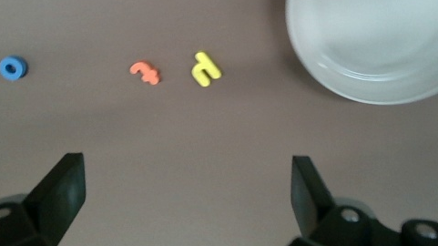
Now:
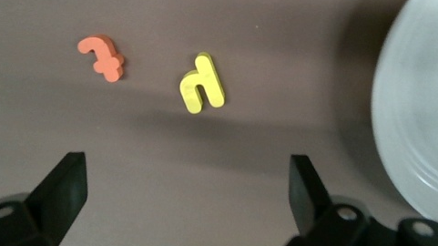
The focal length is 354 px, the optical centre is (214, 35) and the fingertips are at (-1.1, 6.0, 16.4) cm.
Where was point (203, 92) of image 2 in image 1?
[207, 73]
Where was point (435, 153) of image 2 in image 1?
[347, 62]
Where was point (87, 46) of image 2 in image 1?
[135, 68]
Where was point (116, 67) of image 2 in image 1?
[154, 75]
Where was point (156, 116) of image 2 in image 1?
[185, 95]
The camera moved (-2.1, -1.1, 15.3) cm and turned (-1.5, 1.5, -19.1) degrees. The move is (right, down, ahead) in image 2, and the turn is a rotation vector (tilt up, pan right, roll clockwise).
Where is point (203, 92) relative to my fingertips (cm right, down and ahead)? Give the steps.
Same point in image 1: (207, 73)
Lens distortion: small
Without the rotation = (207, 73) rotated by (1.5, -1.5, 19.1) degrees = (187, 58)
Shift in y = 58 - 92 = -34 px
Pixels from centre = 58 - 35 = 23 px
Depth = (focal length × move down - pixels from centre × move ahead) / shift = (354 × (-1.1) - 23 × 15.3) / (-34) = (-389.4 - 351.9) / (-34) = -741.3 / (-34) = 21.8 cm
Right of the camera = (x - centre x) × depth / focal length = (203 - 214) × 21.8 / 354 = -0.7 cm
Down from the camera = (y - centre y) × depth / focal length = (92 - 35) × 21.8 / 354 = 3.5 cm
Offset = (right, down, depth) - fingertips = (-0.7, 3.5, 21.8) - (-1.1, 6.0, 16.4) = (0.4, -2.5, 5.4) cm
Between the fingers? no
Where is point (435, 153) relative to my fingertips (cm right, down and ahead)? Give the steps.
Same point in image 1: (347, 62)
Lens distortion: small
Without the rotation = (347, 62) rotated by (1.5, -1.5, 19.1) degrees = (322, 93)
Shift in x = 322 - 435 = -113 px
Pixels from centre = 322 - 214 = 108 px
Depth = (focal length × move right - pixels from centre × move ahead) / shift = (354 × (-2.1) - 108 × 15.3) / (-113) = (-743.4 - 1652.4) / (-113) = -2395.8 / (-113) = 21.2 cm
Right of the camera ≈ 13.4 cm
Down from the camera ≈ 7.2 cm
Offset = (right, down, depth) - fingertips = (13.4, 7.2, 21.2) - (-1.1, 6.0, 16.4) = (14.5, 1.2, 4.8) cm
Between the fingers? no
